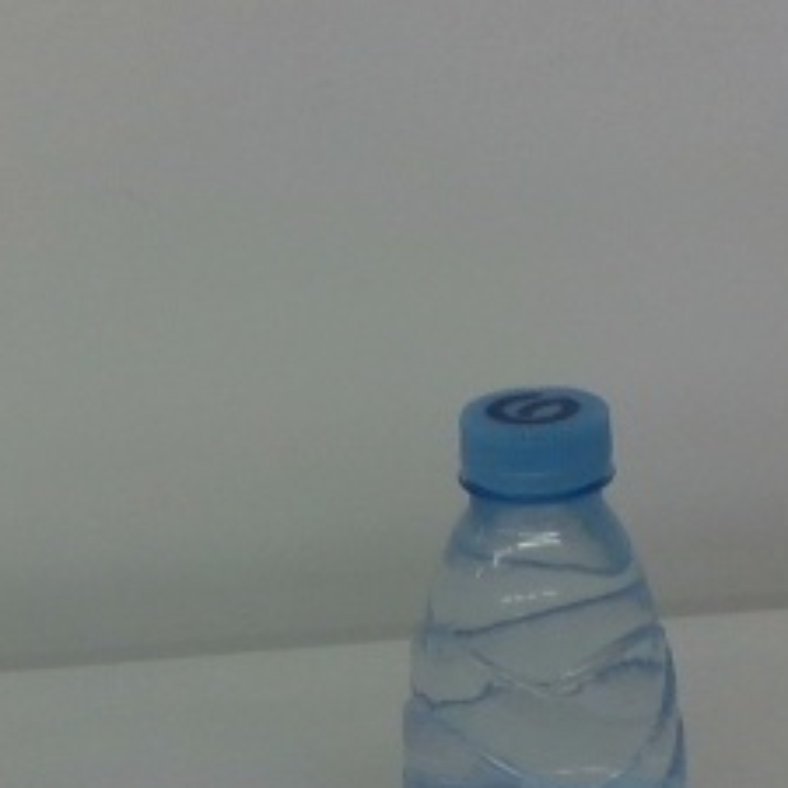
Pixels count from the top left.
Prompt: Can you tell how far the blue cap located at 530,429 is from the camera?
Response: Depth: 0.312m.

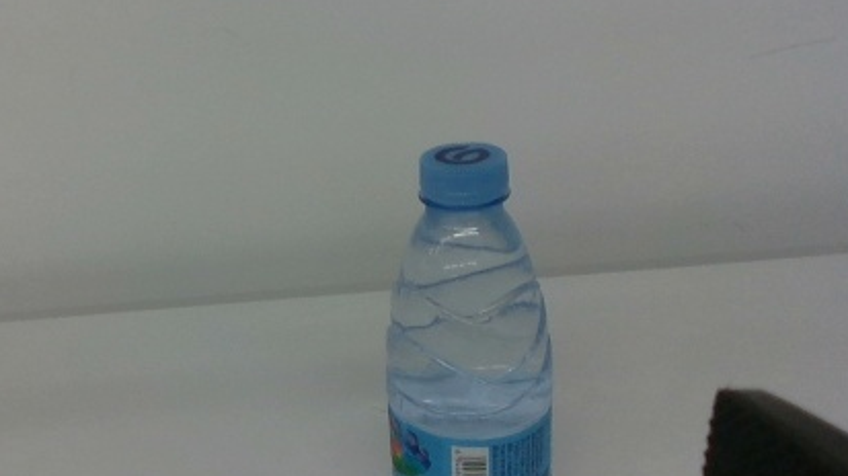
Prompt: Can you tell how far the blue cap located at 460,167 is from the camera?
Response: Depth: 0.312m.

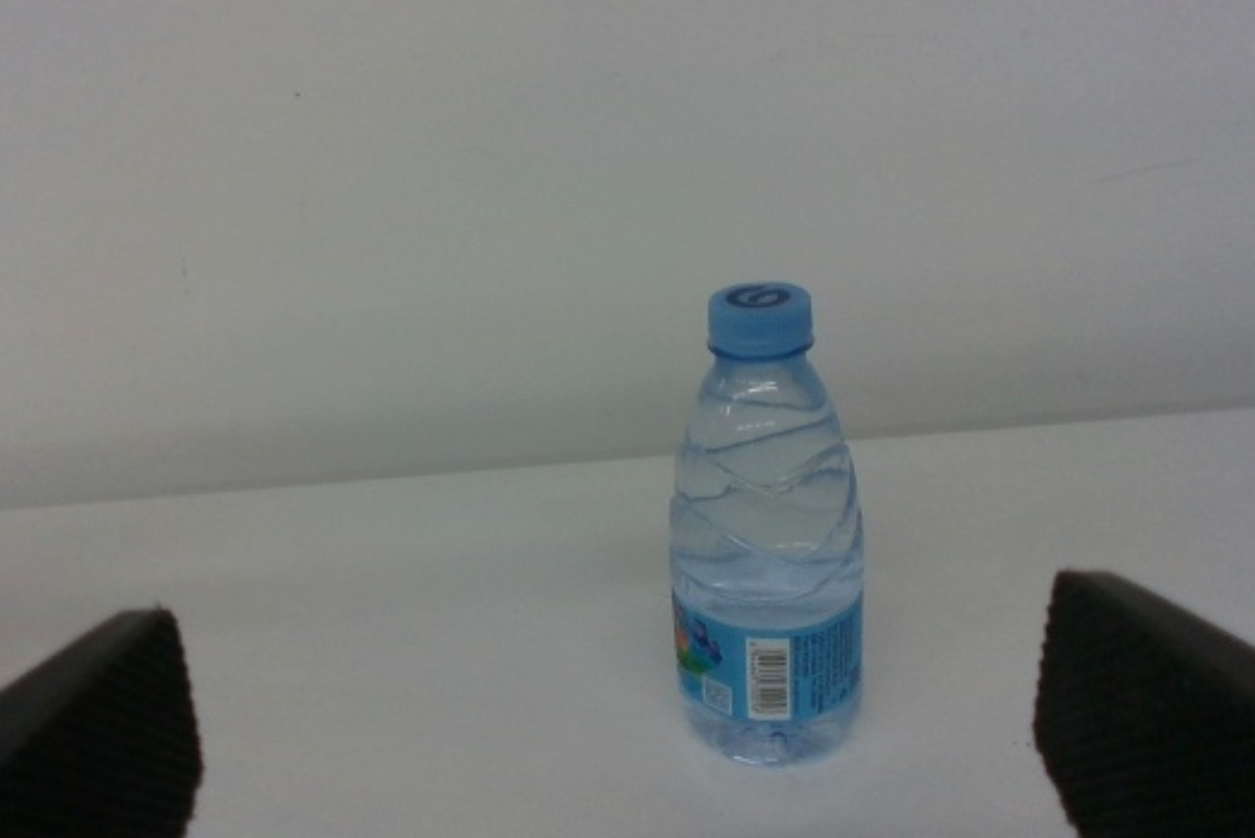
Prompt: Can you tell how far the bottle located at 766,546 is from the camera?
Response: Depth: 0.331m.

